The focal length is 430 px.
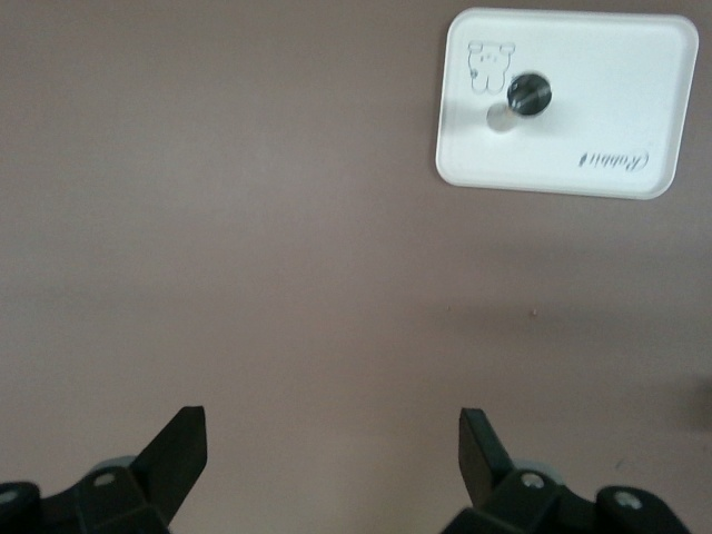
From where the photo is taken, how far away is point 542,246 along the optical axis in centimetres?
59.2

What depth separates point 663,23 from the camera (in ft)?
1.762

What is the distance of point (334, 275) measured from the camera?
0.620 m

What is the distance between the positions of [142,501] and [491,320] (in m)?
0.569

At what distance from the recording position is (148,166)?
2.031ft

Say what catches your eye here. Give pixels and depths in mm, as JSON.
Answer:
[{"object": "bottle", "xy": [528, 92], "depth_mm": 458}, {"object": "tray", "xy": [623, 100], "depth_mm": 556}]

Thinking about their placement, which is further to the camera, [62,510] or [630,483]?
[630,483]

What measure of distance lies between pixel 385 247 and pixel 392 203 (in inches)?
2.47

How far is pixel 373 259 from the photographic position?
613 mm

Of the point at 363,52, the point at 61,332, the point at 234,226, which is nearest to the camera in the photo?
the point at 363,52

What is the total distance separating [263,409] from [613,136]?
0.627 m

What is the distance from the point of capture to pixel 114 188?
628 millimetres

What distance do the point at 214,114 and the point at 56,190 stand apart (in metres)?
0.269

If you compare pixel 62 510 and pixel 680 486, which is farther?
pixel 680 486

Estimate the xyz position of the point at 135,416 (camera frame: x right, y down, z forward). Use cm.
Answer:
(-35.4, 22.9, 67.5)

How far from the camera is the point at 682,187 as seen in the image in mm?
567

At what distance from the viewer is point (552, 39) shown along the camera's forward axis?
55.3 centimetres

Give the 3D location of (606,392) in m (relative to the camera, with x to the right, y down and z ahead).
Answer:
(0.355, 0.173, 0.613)
